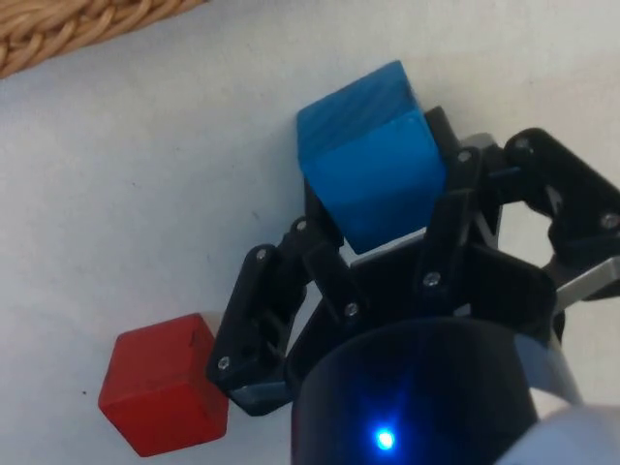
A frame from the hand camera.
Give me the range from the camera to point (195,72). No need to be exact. 24 centimeters.
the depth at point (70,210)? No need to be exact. 28 centimeters.
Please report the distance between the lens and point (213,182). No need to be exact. 28 centimeters.
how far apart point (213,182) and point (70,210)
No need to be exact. 7 centimeters.
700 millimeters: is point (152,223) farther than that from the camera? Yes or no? No.
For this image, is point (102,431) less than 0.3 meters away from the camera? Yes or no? No.
